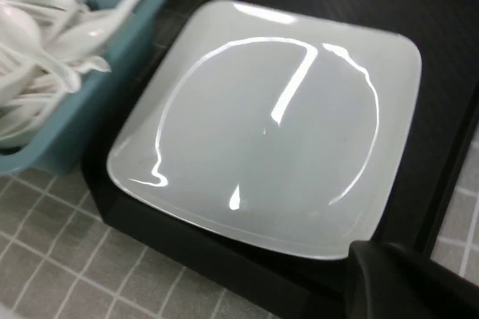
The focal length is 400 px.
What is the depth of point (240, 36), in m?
0.428
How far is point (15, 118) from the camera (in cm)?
37.2
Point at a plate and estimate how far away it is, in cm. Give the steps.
Pixel: (261, 141)
Edges: (146, 88), (399, 161)
Size in pixels = √((399 − 146)² + (161 − 88)²) = 263 px
True size ≈ 24.6 cm
Distance from the camera = focal length × true size / size in pixels = 400 × 24.6 / 263 = 37.4 cm
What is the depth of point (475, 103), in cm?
36.5
